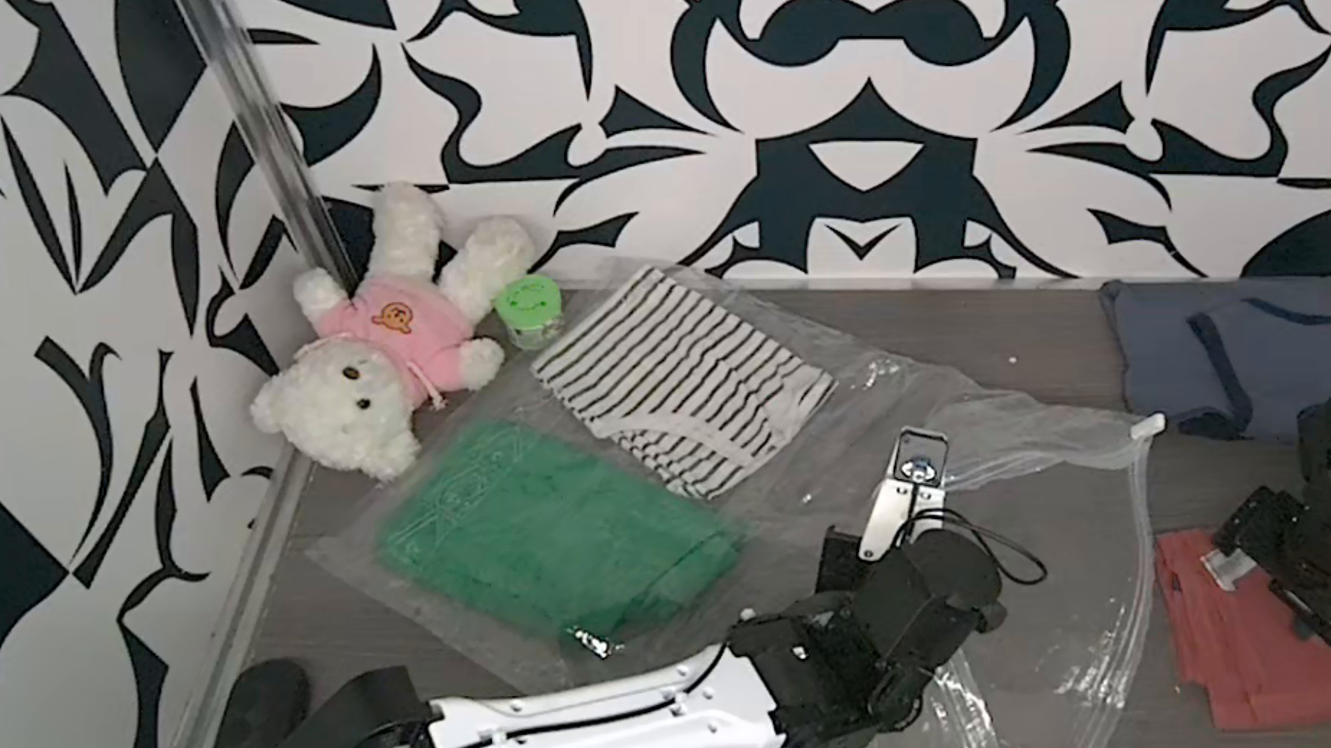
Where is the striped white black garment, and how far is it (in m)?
(708, 397), 1.115 m
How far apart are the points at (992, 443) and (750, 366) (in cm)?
26.9
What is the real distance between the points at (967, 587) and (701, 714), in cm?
16.2
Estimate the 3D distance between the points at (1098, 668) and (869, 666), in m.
0.380
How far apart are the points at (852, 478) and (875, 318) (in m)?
0.224
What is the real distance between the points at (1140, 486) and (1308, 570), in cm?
13.9
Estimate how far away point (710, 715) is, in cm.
54.1
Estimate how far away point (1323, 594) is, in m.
0.878
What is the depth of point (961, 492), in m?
0.806
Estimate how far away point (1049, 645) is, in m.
0.958
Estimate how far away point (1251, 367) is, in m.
1.136
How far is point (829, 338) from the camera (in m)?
1.153
